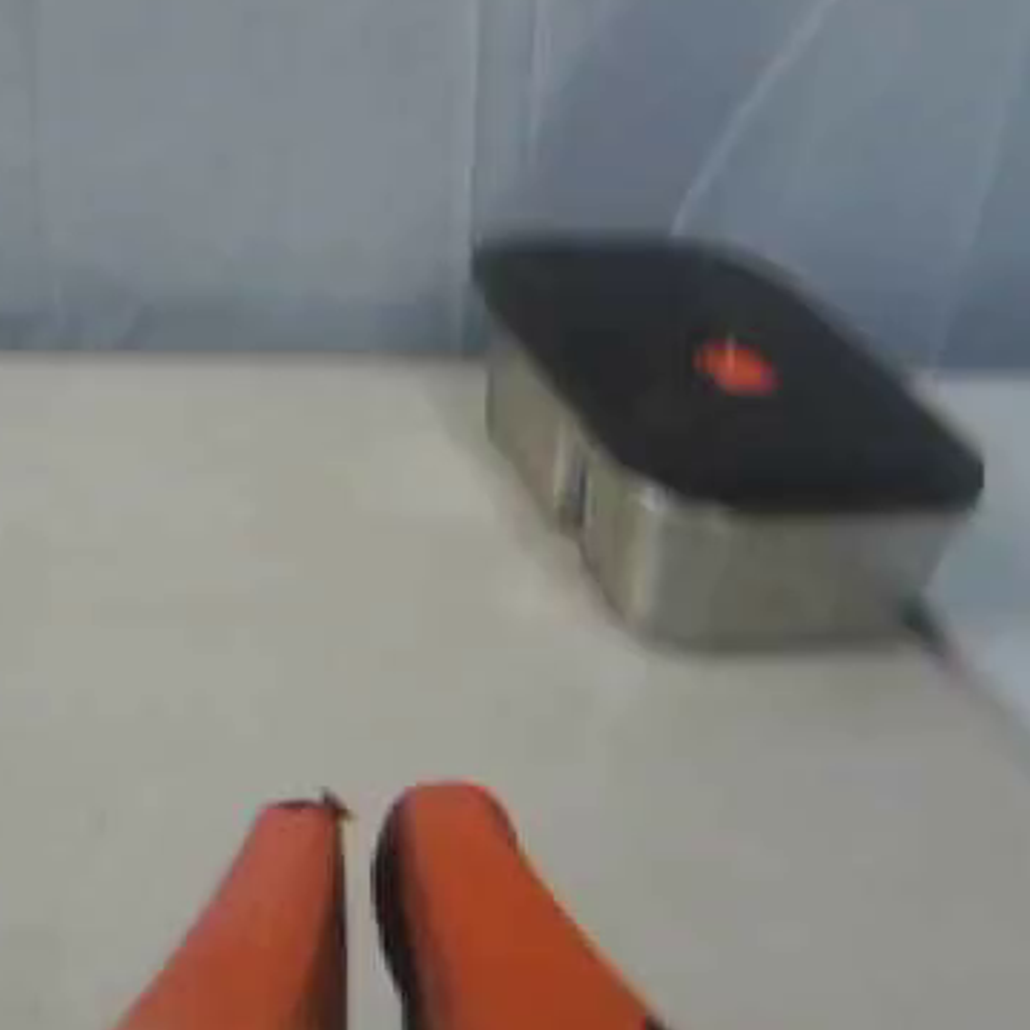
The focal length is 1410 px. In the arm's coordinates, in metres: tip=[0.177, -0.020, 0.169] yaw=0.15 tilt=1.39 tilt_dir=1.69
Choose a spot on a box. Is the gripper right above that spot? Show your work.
Box: at (721, 440)
Going straight down, the gripper lands: below the picture
Error right in the picture ≈ 0.148 m
Error up in the picture ≈ 0.356 m
Picture right, in the arm's axes = (cos(yaw), sin(yaw)) = (cos(0.15), sin(0.15)) = (0.989, 0.149)
Picture up, in the arm's axes = (-sin(yaw), cos(yaw)) = (-0.149, 0.989)
Move = error right × picture right + error up × picture up = 0.148 × (0.989, 0.149) + 0.356 × (-0.149, 0.989) = (0.093, 0.374) m
Target = tip + move = (0.177, -0.020) + (0.093, 0.374) = (0.270, 0.354) m
Distance to move = √(0.093² + 0.374²) = 0.385 m
Lined up (within 0.02 m)? 0.385 ≥ 0.02, so no
